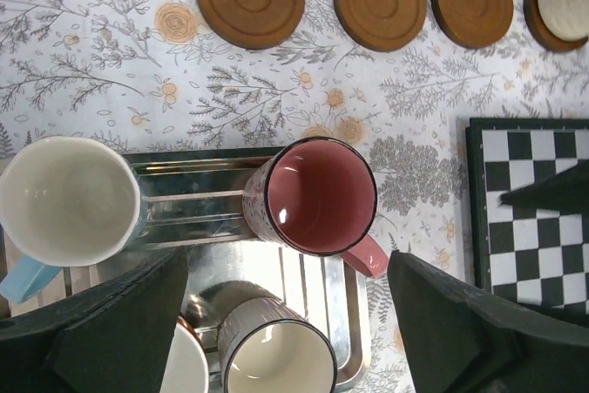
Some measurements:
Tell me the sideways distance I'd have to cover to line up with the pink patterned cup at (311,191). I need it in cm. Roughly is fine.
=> Maybe 2 centimetres to the right.
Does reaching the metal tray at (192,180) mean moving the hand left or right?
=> My answer: left.
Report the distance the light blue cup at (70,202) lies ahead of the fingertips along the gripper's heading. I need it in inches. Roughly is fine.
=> Looks like 5 inches.
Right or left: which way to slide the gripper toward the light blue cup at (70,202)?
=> My answer: left.
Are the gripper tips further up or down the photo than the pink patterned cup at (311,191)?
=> The gripper tips are further down in the photo.
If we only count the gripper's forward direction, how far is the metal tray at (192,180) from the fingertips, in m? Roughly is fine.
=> I'd say 0.17 metres.
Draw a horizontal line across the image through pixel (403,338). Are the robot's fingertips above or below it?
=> In the image, the robot's fingertips are above pixel (403,338).
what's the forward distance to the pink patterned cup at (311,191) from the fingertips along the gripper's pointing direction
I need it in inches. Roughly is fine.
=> 7 inches.
